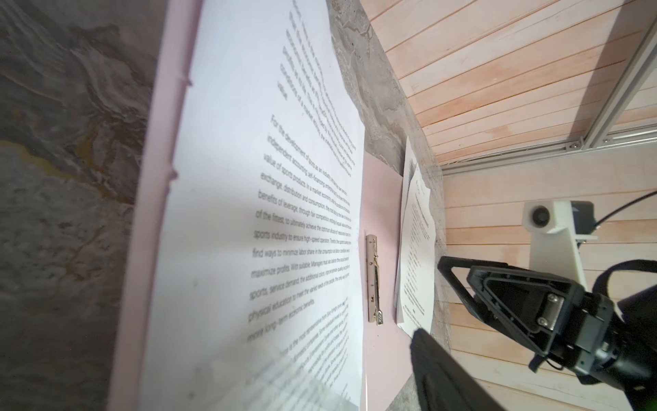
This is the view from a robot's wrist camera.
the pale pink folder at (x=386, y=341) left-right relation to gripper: Right.
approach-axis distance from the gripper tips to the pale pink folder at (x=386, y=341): 14.5cm.
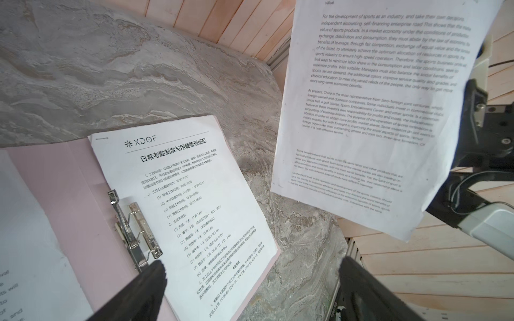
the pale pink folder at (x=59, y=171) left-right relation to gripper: Left.
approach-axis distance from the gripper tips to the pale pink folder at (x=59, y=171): 11.4cm.
